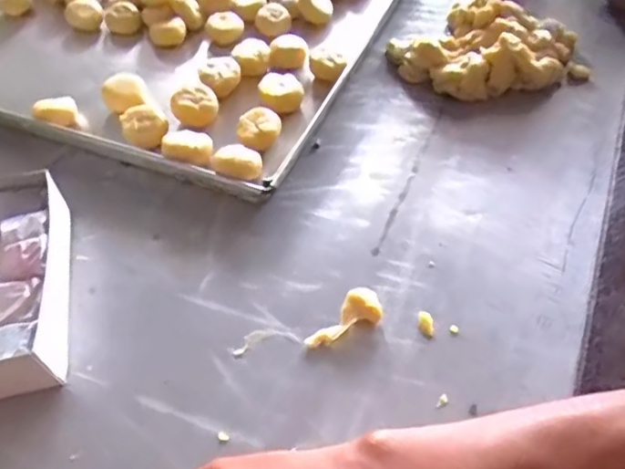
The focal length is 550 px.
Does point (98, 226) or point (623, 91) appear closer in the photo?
point (98, 226)

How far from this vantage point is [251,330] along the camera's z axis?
37.8 centimetres

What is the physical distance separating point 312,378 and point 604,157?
1.042 feet

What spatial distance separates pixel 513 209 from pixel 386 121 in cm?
14.5

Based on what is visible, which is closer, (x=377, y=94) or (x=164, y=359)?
(x=164, y=359)

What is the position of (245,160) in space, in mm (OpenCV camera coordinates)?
(-55, -60, 446)

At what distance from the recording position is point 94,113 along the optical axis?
54.3 cm

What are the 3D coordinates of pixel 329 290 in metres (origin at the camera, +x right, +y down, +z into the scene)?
(0.012, 0.041, 0.397)

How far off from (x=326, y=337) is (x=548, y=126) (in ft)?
0.976

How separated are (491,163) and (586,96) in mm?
136

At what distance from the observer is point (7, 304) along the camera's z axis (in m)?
0.354

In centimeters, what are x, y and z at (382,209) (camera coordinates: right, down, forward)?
(5.6, -2.0, 44.2)

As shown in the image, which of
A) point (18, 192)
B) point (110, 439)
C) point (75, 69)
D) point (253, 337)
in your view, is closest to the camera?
point (110, 439)

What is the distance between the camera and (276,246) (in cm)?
42.6

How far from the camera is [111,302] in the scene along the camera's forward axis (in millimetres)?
398

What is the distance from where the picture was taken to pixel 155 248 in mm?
426

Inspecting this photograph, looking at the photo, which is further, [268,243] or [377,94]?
[377,94]

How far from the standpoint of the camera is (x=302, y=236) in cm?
43.3

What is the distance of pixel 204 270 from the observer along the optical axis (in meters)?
0.412

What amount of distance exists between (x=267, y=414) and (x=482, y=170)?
10.64 inches

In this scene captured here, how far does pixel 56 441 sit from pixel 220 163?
228 mm

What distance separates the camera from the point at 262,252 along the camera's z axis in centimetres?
42.3

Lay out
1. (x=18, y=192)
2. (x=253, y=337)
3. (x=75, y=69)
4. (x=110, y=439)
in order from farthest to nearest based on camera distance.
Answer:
1. (x=75, y=69)
2. (x=18, y=192)
3. (x=253, y=337)
4. (x=110, y=439)
